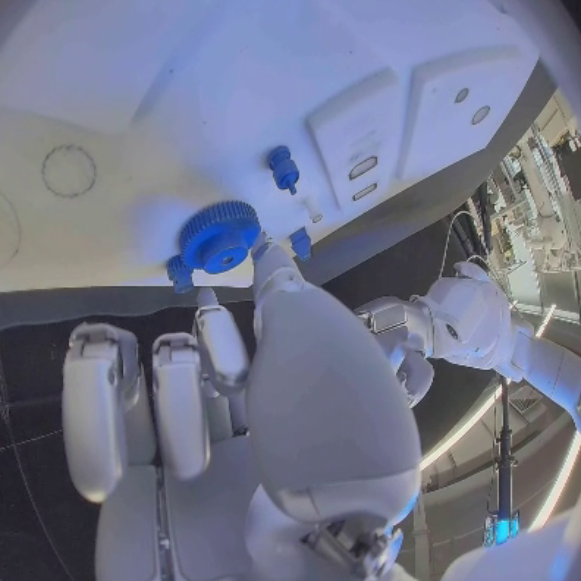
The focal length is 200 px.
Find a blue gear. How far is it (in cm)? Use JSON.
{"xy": [220, 236], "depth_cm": 12.7}
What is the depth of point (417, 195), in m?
0.217
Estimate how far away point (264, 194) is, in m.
0.128
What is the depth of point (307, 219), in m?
0.186
